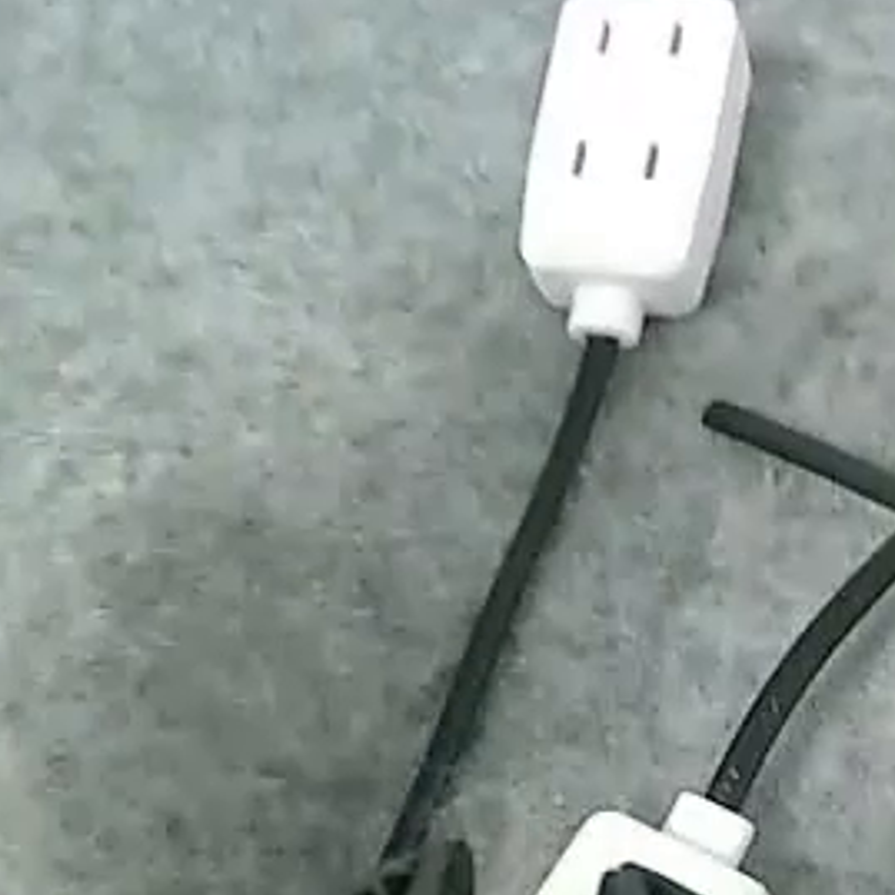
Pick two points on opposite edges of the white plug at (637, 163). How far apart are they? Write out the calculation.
Physical size ≈ 3.1 cm
Opposite edges: (535, 145), (731, 181)
Apparent size = √((731 - 535)² + (181 - 145)²) = 199 px
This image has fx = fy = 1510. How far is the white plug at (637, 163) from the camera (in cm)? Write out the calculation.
Depth = focal length × physical size / apparent size = 1510 × 3.1 / 199 = 23.5 cm
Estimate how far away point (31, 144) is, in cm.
29.1
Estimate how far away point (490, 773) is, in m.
0.231
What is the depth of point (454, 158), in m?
0.268
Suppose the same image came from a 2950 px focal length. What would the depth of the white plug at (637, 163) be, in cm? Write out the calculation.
Depth = focal length × physical size / apparent size = 2950 × 3.1 / 199 = 46.0 cm
